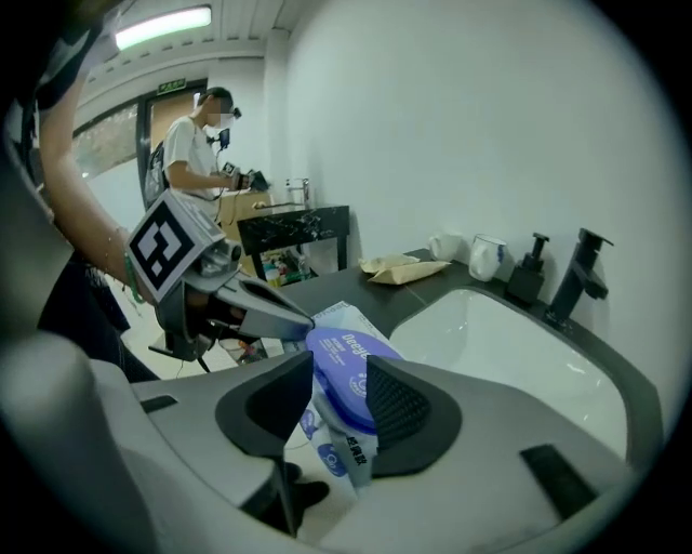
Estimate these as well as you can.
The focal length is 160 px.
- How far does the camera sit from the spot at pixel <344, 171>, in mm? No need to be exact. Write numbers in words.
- seven hundred millimetres
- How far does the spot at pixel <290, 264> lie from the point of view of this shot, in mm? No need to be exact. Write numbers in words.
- one thousand two hundred thirteen millimetres
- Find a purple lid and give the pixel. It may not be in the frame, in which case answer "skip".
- <344, 363>
